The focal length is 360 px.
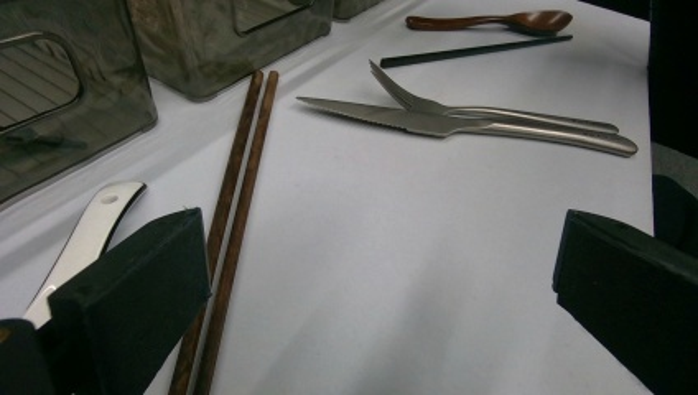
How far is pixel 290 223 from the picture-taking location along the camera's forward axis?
0.170m

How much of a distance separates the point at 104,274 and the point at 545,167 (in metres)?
0.237

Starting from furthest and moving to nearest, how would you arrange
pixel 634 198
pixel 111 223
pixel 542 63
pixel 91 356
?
pixel 542 63 → pixel 634 198 → pixel 111 223 → pixel 91 356

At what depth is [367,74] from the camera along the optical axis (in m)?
0.271

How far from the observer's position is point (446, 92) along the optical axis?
0.269 metres

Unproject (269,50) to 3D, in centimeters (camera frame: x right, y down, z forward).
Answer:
(-5.5, -10.2, 24.6)

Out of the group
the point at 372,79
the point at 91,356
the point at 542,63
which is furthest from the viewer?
the point at 542,63

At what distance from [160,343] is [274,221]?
0.102 metres

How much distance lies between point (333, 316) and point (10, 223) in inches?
5.59

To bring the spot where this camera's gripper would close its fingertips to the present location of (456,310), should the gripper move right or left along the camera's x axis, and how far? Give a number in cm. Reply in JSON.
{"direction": "right", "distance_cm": 3.6}

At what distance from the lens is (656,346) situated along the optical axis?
6.2 cm

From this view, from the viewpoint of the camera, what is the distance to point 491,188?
0.206 m

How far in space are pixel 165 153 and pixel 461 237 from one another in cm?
16.0

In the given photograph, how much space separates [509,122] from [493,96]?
0.044 m

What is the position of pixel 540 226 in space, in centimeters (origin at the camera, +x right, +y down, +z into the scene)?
(10.3, 1.5, 19.2)

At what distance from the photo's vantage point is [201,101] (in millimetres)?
219

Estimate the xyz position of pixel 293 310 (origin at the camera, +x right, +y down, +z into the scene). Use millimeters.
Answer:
(-22, 45, 143)

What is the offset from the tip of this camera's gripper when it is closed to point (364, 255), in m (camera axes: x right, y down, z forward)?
(-0.003, 0.019, 0.051)

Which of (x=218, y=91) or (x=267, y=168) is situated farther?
(x=218, y=91)

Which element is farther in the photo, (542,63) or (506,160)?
(542,63)

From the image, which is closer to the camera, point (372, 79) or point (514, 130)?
point (514, 130)

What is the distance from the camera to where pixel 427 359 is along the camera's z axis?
13.7 cm

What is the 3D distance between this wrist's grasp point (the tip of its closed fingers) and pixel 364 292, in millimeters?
51

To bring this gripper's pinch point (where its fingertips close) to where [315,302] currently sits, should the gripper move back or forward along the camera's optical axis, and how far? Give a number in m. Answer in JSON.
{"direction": "forward", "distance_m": 0.033}

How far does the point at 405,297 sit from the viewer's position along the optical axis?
15.3 cm

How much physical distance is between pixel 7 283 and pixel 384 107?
0.202 m

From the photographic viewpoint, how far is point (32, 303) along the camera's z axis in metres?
0.113
